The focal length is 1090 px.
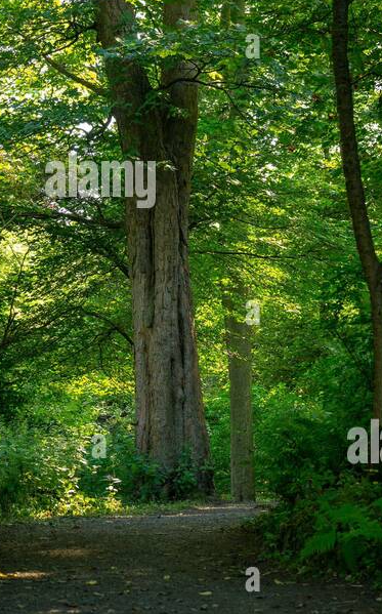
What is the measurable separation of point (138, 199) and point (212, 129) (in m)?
1.77

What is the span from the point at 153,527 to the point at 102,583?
3.68 metres

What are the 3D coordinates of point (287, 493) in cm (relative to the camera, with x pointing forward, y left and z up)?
(981, -83, -163)

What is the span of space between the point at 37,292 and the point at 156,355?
366 cm

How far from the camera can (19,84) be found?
18724mm

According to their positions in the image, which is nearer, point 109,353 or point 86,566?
point 86,566

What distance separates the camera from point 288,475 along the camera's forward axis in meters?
9.85

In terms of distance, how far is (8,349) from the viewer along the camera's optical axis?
64.8 feet

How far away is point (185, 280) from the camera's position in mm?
16909

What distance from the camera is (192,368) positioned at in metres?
16.9

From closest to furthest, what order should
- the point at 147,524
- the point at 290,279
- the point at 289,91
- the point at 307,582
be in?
1. the point at 307,582
2. the point at 147,524
3. the point at 289,91
4. the point at 290,279

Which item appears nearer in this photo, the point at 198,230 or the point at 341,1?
the point at 341,1

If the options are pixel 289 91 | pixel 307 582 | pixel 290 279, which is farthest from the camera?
pixel 290 279

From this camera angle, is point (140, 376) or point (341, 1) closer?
point (341, 1)

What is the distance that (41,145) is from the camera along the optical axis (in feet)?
57.4

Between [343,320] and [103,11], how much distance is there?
320 inches

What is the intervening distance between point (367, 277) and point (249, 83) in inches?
306

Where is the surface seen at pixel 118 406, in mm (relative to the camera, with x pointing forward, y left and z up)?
(25774, 1723, -2324)

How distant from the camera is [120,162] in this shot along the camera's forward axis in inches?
665

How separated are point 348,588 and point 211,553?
202 centimetres

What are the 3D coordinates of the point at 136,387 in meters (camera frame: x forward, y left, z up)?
(16.87, 0.84, -1.24)

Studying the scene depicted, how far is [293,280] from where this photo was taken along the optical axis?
66.7ft

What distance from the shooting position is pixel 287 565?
8775 millimetres
